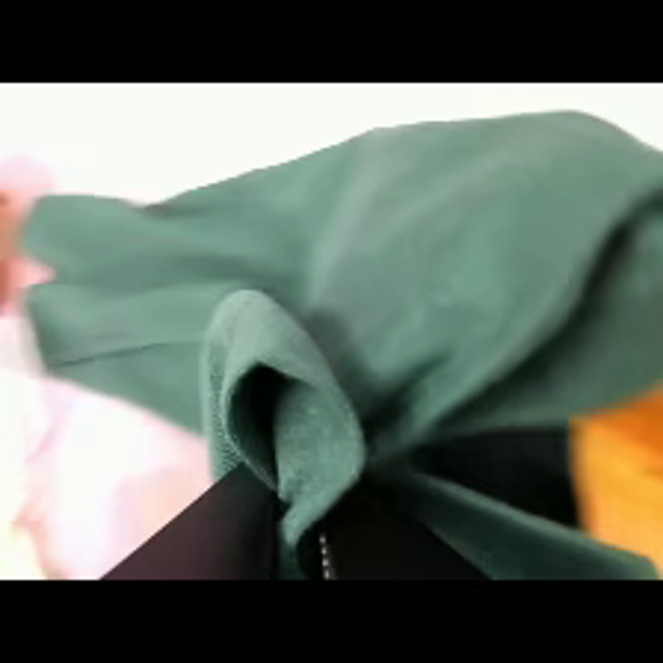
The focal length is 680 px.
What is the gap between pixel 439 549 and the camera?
0.430 ft

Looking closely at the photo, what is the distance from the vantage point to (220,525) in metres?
0.139

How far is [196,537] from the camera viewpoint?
0.439 feet

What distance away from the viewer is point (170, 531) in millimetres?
136

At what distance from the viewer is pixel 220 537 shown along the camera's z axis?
0.441ft

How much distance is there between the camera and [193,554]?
5.08 inches
